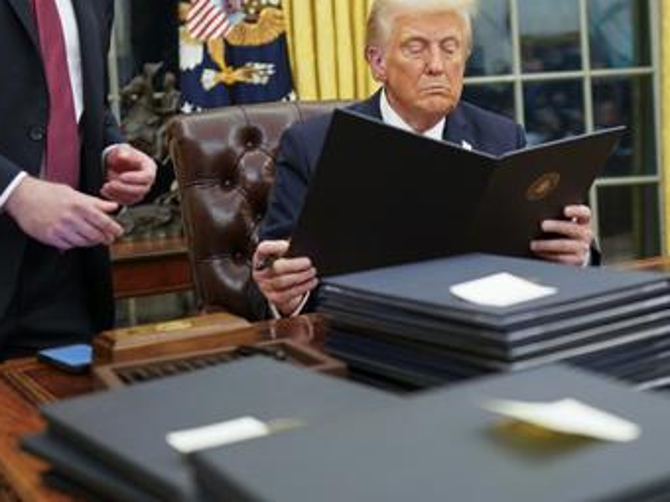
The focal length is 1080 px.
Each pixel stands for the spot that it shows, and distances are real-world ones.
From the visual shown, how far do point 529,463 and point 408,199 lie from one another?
967 millimetres

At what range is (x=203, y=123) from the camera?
2599 millimetres

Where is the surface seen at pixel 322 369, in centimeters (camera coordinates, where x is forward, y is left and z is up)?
(129, 1, -14)

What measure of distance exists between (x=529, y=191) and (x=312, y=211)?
1.12 ft

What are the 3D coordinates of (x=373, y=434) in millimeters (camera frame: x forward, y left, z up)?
(726, -26, -120)

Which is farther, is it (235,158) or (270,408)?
(235,158)

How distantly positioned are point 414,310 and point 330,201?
0.50 m

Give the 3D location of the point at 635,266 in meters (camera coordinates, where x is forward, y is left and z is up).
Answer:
(2.06, -0.58, -0.03)

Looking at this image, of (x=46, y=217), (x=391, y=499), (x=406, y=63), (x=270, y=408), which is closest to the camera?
(x=391, y=499)

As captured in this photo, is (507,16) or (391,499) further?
(507,16)

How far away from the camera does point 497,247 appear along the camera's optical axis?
1724 millimetres

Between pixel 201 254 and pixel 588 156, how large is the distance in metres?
1.14

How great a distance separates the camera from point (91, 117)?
1993mm

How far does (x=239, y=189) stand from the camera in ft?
8.57

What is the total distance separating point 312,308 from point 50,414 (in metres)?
1.11

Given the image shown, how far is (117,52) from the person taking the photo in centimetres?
449

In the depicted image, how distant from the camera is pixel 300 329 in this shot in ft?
5.33

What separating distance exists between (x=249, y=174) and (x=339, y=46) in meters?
1.93

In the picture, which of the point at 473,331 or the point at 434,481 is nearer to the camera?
the point at 434,481

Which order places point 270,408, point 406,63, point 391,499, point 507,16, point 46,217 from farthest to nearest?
point 507,16
point 406,63
point 46,217
point 270,408
point 391,499

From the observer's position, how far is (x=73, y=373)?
1431 mm

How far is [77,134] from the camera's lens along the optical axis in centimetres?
196

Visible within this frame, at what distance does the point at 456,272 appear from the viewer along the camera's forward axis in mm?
1255
